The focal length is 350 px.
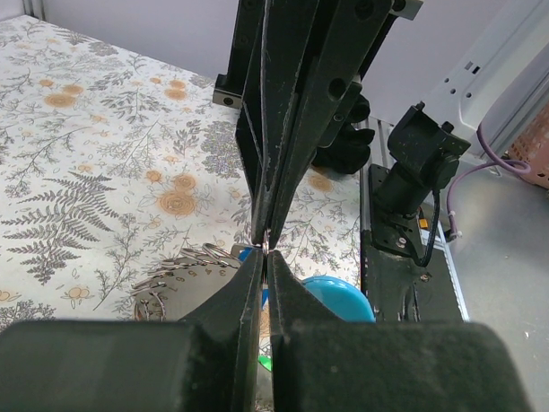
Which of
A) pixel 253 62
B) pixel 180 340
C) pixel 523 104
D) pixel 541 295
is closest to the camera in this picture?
pixel 180 340

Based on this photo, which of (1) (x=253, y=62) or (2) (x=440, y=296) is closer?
(1) (x=253, y=62)

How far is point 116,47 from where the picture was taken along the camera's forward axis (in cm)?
69.3

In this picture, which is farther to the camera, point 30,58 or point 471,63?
point 30,58

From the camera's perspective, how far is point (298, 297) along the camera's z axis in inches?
3.64

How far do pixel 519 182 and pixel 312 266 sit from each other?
58.0 cm

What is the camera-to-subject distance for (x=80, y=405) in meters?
0.029

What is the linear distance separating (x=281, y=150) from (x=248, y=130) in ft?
0.178

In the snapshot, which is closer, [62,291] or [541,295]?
[62,291]

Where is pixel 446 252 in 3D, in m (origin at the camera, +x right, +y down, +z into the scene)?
(0.238, 0.065, 0.481)

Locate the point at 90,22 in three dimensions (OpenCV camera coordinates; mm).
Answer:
(-392, -389, 736)

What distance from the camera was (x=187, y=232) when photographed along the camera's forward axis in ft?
1.272

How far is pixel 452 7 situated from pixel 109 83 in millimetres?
612

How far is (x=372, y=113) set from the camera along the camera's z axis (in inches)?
30.36

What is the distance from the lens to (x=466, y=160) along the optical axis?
0.741 m

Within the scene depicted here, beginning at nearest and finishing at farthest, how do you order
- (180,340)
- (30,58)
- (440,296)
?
1. (180,340)
2. (440,296)
3. (30,58)

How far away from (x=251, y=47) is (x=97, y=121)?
40.6 centimetres

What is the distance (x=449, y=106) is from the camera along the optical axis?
1.326 feet

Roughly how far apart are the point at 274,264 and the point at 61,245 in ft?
0.967

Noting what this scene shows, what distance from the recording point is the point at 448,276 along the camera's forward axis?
17.54 inches

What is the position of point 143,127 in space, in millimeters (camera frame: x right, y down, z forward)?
(-193, -115, 515)

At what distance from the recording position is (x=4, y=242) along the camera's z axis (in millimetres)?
319

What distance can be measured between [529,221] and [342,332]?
0.728m
